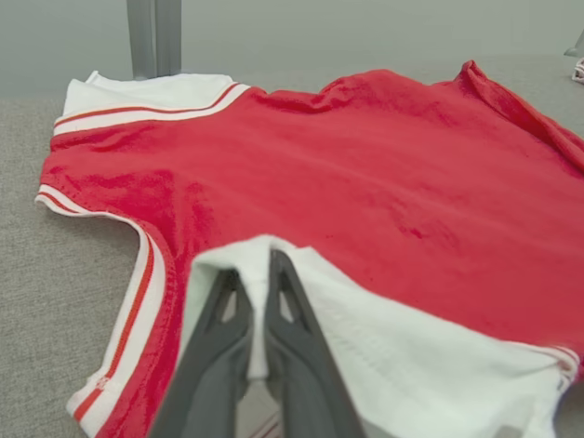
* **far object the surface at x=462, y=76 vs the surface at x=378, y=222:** the surface at x=462, y=76
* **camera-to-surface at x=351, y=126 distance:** 0.359 m
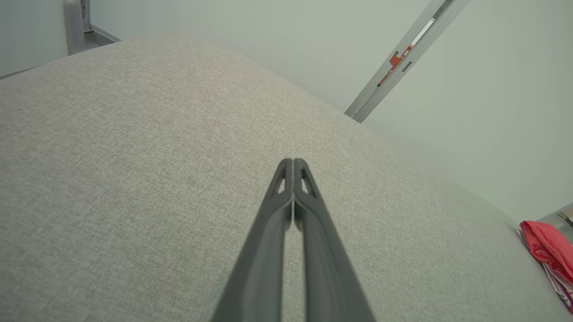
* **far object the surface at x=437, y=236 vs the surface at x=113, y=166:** the surface at x=437, y=236
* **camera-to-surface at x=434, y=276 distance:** 0.248 m
